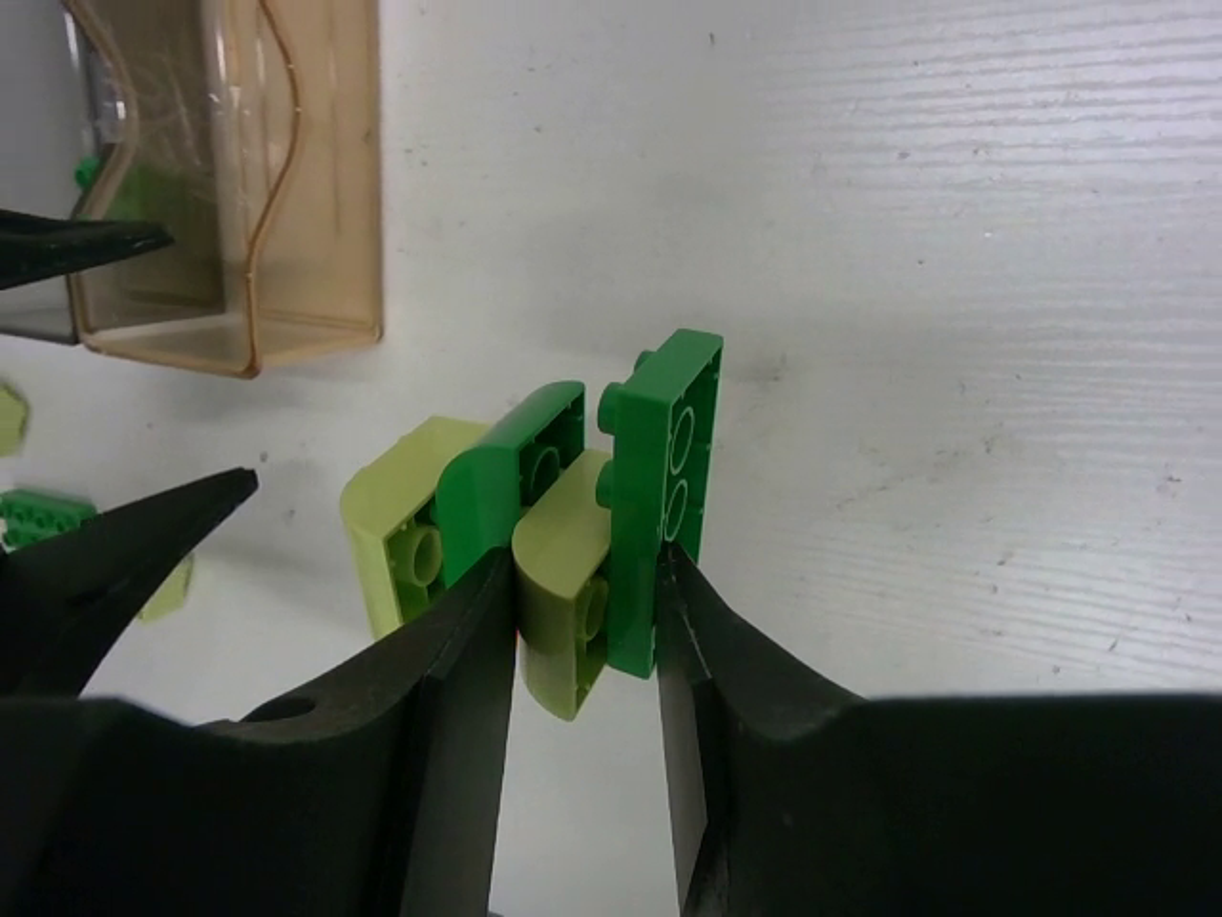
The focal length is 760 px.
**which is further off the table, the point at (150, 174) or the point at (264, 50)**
The point at (150, 174) is higher.

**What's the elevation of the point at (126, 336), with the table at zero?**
It's 4.8 cm up.

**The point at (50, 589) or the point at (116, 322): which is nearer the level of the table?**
It's the point at (116, 322).

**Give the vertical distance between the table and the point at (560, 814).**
Its height is 0.0 cm.

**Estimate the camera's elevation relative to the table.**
The camera is at 22.9 cm.

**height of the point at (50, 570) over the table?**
Its height is 10.2 cm.

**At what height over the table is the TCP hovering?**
The tips are 10.4 cm up.

